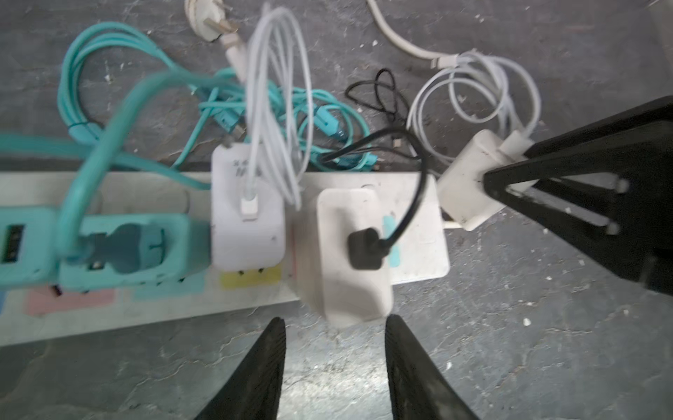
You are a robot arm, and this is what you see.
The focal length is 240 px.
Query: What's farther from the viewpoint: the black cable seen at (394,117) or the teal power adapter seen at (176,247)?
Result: The black cable, it's more distant.
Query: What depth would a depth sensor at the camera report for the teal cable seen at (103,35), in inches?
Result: The teal cable seen at (103,35) sits about 6.7 inches away.
